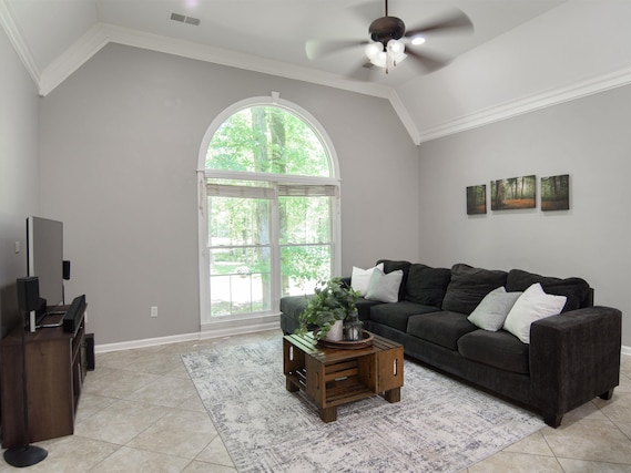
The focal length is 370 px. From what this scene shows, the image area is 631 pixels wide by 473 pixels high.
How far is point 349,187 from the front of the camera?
556cm

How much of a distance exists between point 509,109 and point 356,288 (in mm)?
3057

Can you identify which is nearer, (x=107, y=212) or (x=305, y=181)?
(x=107, y=212)

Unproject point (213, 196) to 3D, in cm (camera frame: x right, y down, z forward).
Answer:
(-127, -50, 467)

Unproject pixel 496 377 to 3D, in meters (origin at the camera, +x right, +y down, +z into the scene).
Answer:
(1.34, 1.04, 2.76)

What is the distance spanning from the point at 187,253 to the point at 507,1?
4.25 m

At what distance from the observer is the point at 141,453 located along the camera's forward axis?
225cm

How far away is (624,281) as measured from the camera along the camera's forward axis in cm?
380

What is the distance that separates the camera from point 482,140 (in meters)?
5.23

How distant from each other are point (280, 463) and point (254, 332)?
2775mm

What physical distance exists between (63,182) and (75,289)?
1134 mm

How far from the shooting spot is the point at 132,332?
4208mm

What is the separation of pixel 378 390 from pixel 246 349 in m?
1.88

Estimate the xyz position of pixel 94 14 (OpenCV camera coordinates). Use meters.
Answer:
(-2.20, -2.21, 3.74)

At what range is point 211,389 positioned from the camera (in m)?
3.12

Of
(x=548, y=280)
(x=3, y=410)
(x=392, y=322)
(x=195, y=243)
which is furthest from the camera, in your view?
(x=195, y=243)

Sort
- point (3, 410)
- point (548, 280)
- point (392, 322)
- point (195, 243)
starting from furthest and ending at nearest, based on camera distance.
point (195, 243) → point (392, 322) → point (548, 280) → point (3, 410)

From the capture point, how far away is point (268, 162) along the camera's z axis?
16.5ft

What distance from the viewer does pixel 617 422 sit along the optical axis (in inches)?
98.7

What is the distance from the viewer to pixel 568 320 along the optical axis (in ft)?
8.21

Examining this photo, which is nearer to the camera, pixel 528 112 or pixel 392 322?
pixel 392 322

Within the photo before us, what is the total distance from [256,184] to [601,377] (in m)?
3.97

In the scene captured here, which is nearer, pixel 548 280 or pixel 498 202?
pixel 548 280
